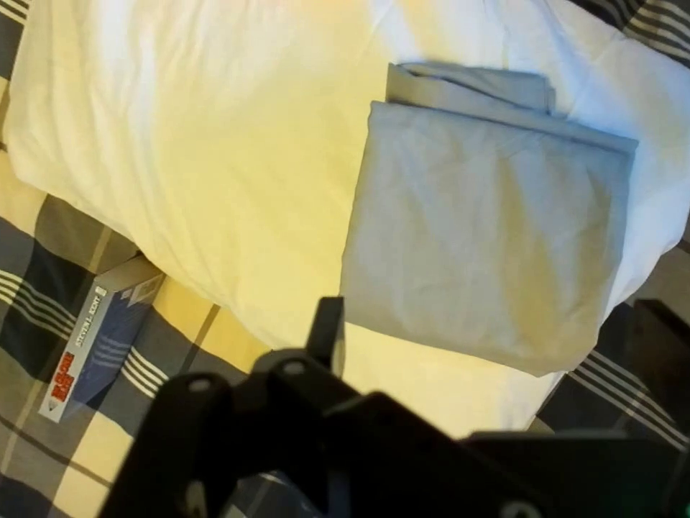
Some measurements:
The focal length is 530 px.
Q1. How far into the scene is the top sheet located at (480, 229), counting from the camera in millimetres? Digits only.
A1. 396

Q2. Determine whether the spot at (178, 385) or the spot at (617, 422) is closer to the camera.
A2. spot at (178, 385)

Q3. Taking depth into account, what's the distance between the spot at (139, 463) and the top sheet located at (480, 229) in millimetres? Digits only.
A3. 341

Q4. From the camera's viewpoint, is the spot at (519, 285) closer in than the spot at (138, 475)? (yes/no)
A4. No

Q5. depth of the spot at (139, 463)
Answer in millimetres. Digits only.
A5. 89

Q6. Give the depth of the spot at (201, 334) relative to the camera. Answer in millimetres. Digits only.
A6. 630

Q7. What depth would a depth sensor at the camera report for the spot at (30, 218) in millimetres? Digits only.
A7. 647

